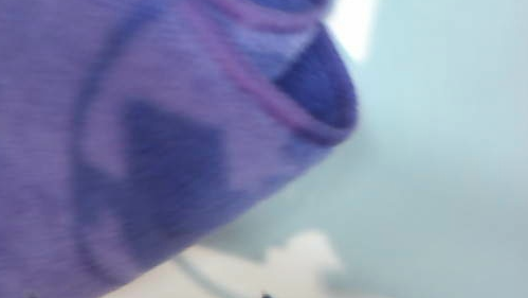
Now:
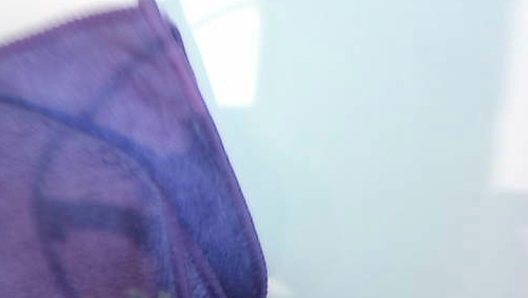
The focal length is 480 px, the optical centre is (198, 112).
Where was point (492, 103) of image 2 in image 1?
out of view
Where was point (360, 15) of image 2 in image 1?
out of view
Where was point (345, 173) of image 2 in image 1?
out of view
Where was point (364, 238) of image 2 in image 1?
out of view
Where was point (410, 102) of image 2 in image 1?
out of view
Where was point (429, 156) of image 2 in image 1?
out of view
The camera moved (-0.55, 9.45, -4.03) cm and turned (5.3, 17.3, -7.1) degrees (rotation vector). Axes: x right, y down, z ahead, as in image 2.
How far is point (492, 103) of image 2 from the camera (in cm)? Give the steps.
Match in image 1: out of view, so can't triangulate
Depth by eye ≈ 17.5 cm
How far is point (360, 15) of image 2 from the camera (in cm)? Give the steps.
Match in image 1: out of view, so can't triangulate
Depth by eye ≈ 17.4 cm
